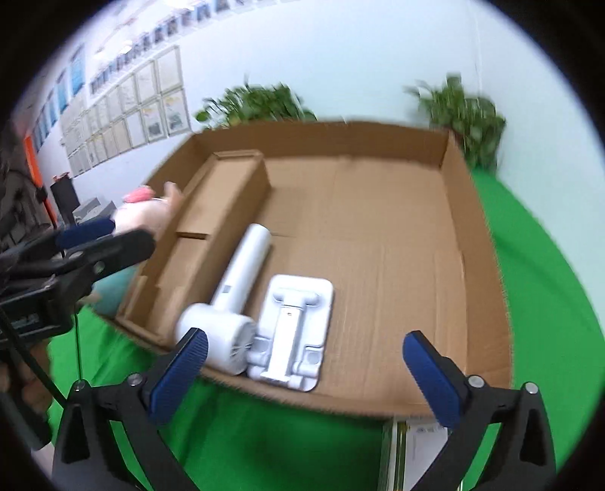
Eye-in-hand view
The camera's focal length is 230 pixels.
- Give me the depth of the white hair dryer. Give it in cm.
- Roughly 20.4 centimetres from the viewpoint.
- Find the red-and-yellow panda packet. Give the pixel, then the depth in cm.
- There isn't a red-and-yellow panda packet in this view.
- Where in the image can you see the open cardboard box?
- 378,227
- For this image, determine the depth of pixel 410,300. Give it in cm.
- That's 19.5 centimetres.
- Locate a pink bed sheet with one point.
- This image doesn't seem to have a pink bed sheet in it.
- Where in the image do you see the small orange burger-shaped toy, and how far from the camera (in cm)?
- This photo doesn't show any small orange burger-shaped toy.
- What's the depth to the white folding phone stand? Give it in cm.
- Its depth is about 17.8 centimetres.
